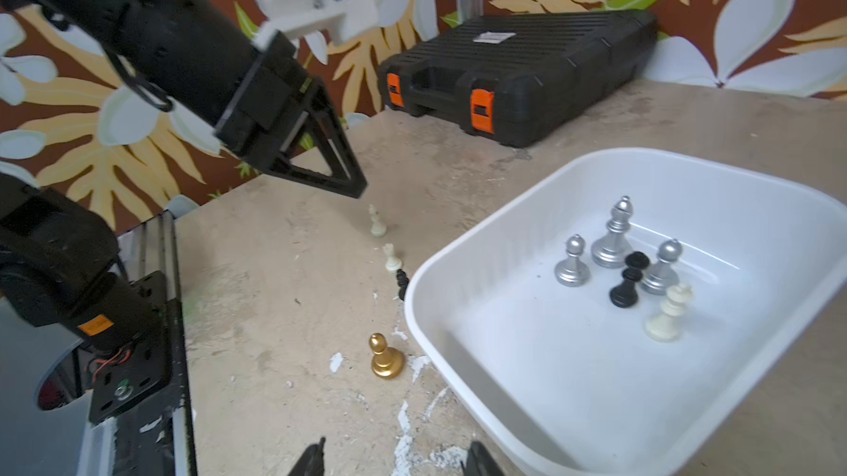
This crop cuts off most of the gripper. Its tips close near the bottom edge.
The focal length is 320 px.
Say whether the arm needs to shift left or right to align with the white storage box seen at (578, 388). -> Right
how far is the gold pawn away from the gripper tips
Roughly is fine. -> 0.15m
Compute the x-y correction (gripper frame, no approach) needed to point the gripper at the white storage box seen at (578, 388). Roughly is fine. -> 0.12m to the right, 0.07m down
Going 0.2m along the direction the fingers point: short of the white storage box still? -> No
